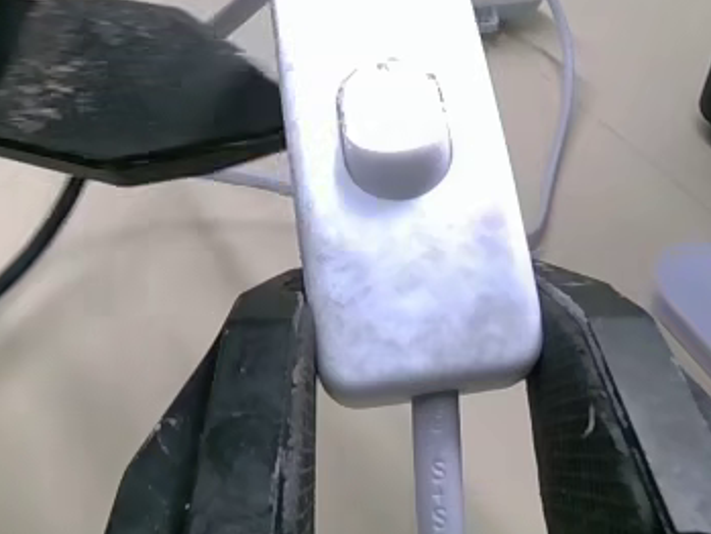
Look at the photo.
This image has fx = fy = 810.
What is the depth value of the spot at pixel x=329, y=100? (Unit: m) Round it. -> 0.10 m
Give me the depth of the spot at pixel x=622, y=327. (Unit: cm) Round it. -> 8 cm
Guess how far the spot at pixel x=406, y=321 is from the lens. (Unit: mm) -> 88 mm
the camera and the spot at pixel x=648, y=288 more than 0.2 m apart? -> yes
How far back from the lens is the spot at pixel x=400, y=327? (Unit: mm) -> 88 mm
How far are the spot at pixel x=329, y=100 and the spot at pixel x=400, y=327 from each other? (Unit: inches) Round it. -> 1 in
